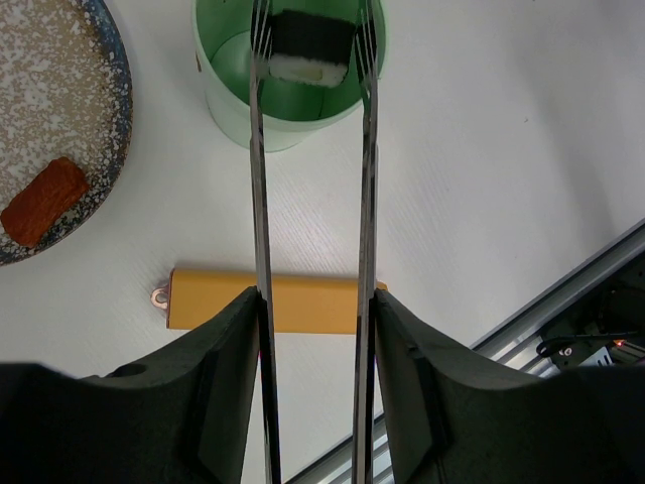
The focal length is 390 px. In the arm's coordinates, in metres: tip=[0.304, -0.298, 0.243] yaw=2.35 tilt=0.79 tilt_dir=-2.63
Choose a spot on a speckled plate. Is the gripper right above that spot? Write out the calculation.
Speckled plate: pixel (66, 81)
Where the gripper would land: (258, 238)
Offset right in the image ≈ -0.151 m
Offset up in the image ≈ 0.127 m
Image right, in the arm's axes = (cos(yaw), sin(yaw)) = (cos(2.35), sin(2.35)) = (-0.703, 0.711)
Image up, in the arm's axes = (-sin(yaw), cos(yaw)) = (-0.711, -0.703)
Move = offset right * image right + offset up * image up = -0.151 * (-0.703, 0.711) + 0.127 * (-0.711, -0.703) = (0.016, -0.197) m
New position = tip + move = (0.304, -0.298) + (0.016, -0.197) = (0.320, -0.495) m
Distance to move = sqrt(0.016^2 + (-0.197)^2) = 0.198 m
Lined up (within 0.02 m)? 0.198 >= 0.02, so no
